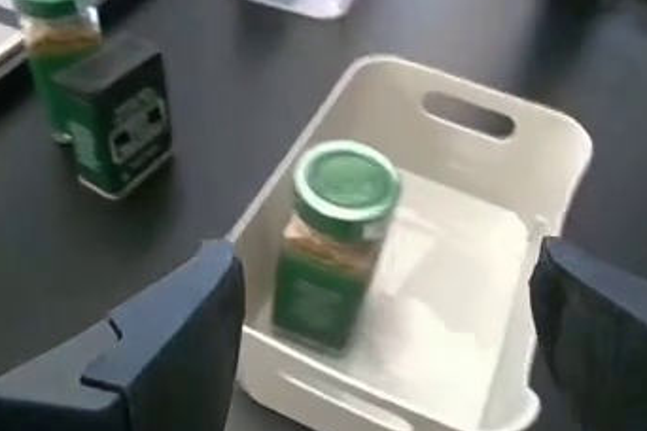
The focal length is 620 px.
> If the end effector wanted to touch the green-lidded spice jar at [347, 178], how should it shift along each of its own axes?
0.003 meters to the left, then 0.036 meters down, then 0.139 meters forward
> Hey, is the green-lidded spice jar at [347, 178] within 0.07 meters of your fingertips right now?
no
